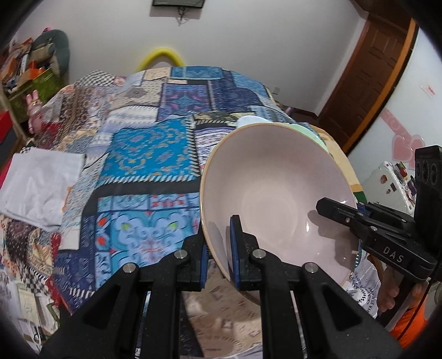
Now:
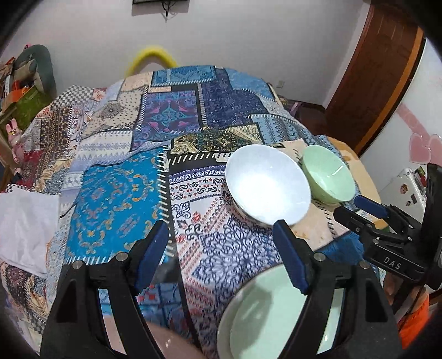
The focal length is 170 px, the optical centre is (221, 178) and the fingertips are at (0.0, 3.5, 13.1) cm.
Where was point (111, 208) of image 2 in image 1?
[151, 146]
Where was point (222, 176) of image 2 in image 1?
[233, 133]
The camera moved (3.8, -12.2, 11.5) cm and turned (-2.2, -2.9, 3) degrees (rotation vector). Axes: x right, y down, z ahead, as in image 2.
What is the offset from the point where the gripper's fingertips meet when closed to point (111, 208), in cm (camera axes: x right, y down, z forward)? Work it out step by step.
Match in image 1: (151, 146)
Lens distortion: too large to triangulate
Estimated depth ≈ 22.8 cm
Right of the camera ≈ -17.6 cm
Down from the camera ≈ 4.8 cm
From the fingertips = (right, down, depth) - fingertips = (-17.6, 4.8, 22.8) - (0.0, 3.5, 13.1) = (-17.6, 1.3, 9.7) cm
If I closed now, would that point be between the fingertips? no
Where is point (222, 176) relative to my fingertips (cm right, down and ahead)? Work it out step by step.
Match in image 1: (233, 133)
Lens distortion: small
With the camera's turn undone = (233, 133) rotated by (2.2, 2.9, -3) degrees = (239, 125)
Shift in y = 125 - 176 = -51 px
Pixels from centre = 125 - 178 = -53 px
Depth = (focal length × move down - pixels from centre × move ahead) / shift = (170 × (-12.2) - (-53) × 11.5) / (-51) = (-2074 - (-609.5)) / (-51) = -1464.5 / (-51) = 28.7 cm
Right of the camera = (x - centre x) × depth / focal length = (222 - 221) × 28.7 / 170 = 0.2 cm
Down from the camera = (y - centre y) × depth / focal length = (176 - 178) × 28.7 / 170 = -0.3 cm
From the fingertips = (right, down, depth) - fingertips = (0.2, -0.3, 28.7) - (0.0, 3.5, 13.1) = (0.2, -3.8, 15.6) cm
If I closed now, would that point be between the fingertips? no
